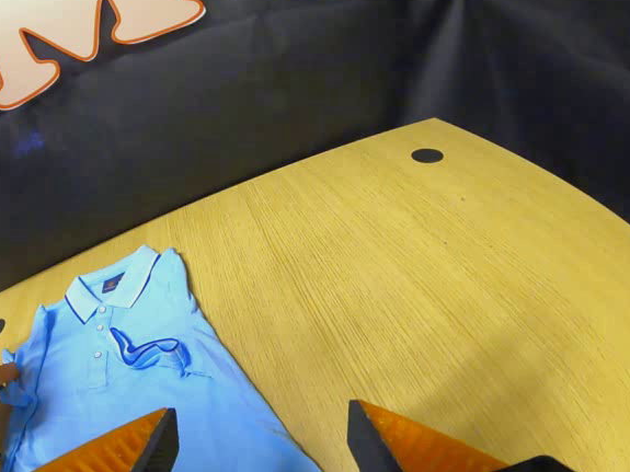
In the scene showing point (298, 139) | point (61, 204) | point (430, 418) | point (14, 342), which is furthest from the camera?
point (298, 139)

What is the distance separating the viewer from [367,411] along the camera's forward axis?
129mm

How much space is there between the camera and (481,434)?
0.211 metres

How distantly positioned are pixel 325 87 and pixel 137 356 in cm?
57.4

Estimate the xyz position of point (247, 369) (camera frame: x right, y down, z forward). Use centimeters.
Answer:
(-6.1, 14.2, 30.4)

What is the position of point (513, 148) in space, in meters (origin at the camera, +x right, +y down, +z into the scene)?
(0.510, -0.257, 0.767)

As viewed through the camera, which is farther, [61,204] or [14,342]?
[61,204]

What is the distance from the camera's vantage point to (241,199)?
1.873 ft

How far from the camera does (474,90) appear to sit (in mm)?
681

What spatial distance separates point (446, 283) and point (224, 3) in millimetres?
555

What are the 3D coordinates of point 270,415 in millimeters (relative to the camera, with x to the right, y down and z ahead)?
(-33, 170, 257)

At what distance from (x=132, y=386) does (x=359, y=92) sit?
65.9cm

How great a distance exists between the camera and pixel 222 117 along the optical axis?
546 mm

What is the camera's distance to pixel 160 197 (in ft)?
1.880

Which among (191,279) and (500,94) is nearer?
(191,279)

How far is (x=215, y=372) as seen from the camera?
0.976 feet

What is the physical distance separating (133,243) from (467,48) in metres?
0.822

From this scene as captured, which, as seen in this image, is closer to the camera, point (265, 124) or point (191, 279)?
point (191, 279)

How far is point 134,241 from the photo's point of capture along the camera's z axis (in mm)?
543

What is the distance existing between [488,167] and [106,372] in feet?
2.058

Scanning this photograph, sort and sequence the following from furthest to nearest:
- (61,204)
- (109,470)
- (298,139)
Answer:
(298,139) → (61,204) → (109,470)

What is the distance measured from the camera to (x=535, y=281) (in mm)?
319

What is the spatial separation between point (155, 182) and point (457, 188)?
48.4 cm
